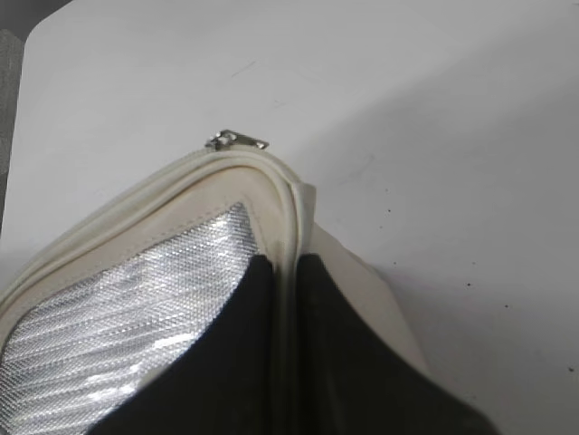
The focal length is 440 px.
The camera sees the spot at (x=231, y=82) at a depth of 0.402 m.
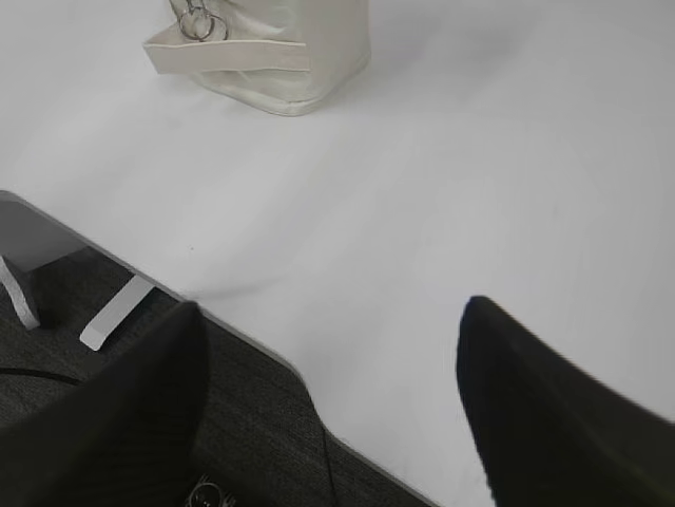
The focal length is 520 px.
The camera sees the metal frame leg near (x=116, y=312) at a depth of 1.287 m.
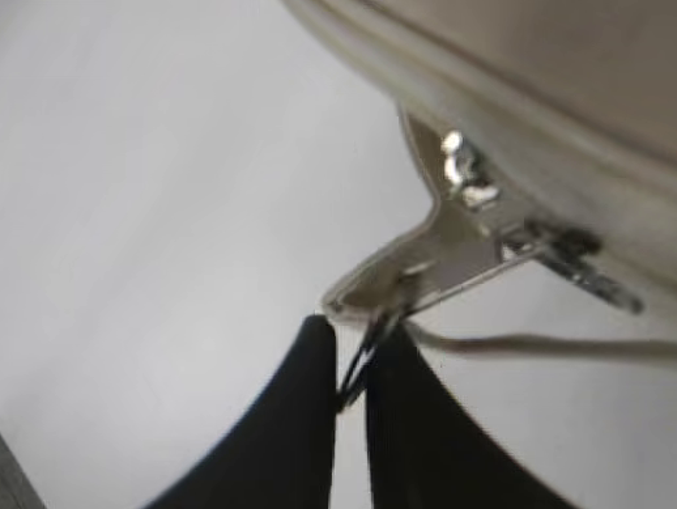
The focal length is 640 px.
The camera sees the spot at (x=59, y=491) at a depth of 0.343 m.
